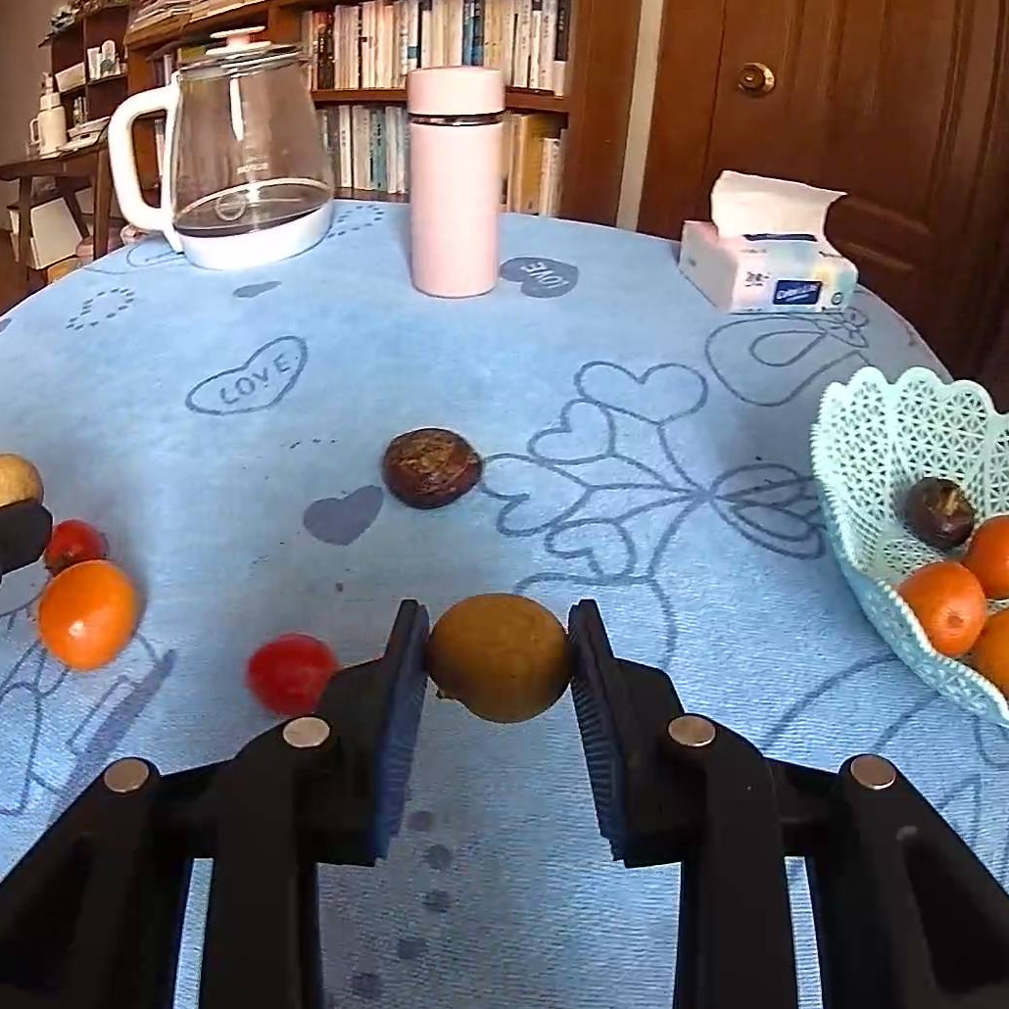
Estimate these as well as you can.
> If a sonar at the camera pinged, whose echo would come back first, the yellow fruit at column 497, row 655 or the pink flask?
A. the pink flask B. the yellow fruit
B
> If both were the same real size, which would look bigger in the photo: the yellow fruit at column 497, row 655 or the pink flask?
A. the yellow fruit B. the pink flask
A
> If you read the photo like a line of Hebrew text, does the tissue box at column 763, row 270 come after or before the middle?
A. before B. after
A
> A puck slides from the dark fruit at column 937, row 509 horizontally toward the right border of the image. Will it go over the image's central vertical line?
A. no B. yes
A
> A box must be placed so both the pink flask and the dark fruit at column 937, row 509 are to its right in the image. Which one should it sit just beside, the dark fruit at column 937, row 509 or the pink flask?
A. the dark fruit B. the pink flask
B
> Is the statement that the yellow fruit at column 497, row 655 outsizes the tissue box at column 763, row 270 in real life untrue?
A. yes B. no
A
